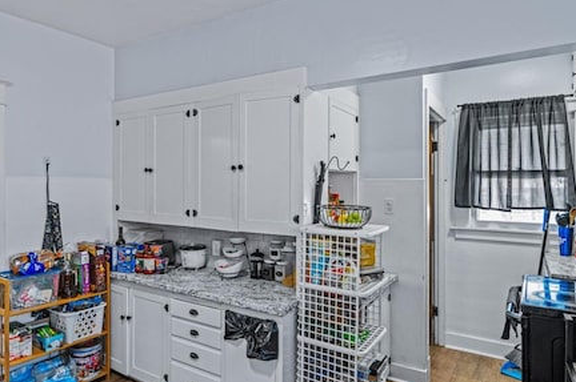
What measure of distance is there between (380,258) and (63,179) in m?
2.58

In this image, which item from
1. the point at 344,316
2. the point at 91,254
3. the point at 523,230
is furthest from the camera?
the point at 523,230

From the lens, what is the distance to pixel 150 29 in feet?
10.0

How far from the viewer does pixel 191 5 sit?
8.78 ft

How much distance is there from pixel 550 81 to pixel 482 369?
2478 millimetres

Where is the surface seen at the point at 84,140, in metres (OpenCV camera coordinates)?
(-1.66, -0.41, 3.19)

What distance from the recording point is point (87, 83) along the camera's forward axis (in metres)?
3.22

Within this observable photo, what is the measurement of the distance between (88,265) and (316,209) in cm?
172

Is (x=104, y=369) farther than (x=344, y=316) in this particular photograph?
Yes

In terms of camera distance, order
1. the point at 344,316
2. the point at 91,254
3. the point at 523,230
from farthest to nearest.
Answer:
the point at 523,230
the point at 91,254
the point at 344,316

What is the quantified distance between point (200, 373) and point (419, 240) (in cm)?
186

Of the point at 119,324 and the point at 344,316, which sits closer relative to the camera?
the point at 344,316

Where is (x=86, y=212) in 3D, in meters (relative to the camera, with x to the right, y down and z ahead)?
(-1.66, 0.18, 3.20)

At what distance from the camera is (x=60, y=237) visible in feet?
9.60

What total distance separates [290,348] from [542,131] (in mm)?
2850

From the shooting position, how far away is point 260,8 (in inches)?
107

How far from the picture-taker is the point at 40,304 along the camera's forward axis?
2.58 meters

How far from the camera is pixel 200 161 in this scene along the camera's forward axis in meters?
2.91

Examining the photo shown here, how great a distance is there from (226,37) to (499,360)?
3.52 m

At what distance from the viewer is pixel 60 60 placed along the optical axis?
9.87 feet

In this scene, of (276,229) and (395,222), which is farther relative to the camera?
(395,222)

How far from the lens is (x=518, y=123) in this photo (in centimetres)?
379

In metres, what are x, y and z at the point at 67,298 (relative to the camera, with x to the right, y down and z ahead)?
(-1.55, 0.76, 2.73)
